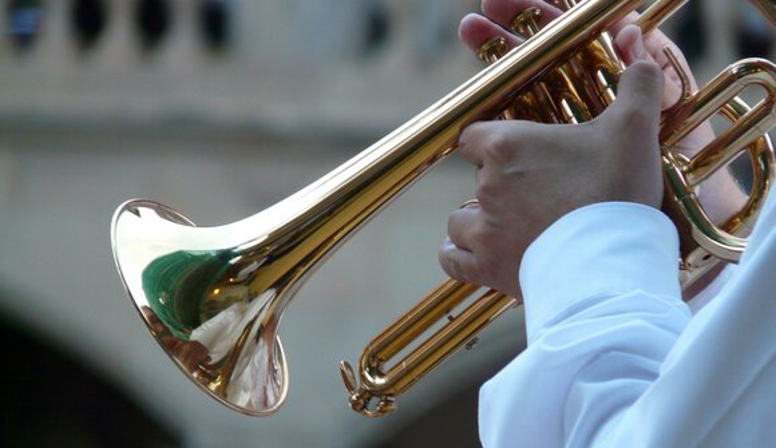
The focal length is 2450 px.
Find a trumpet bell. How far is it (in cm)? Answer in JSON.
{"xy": [202, 304], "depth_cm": 115.9}
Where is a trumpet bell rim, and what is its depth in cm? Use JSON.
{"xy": [178, 333], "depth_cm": 115.2}
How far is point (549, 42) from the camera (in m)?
1.12
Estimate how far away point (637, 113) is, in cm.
101.1
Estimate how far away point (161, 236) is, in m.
1.19
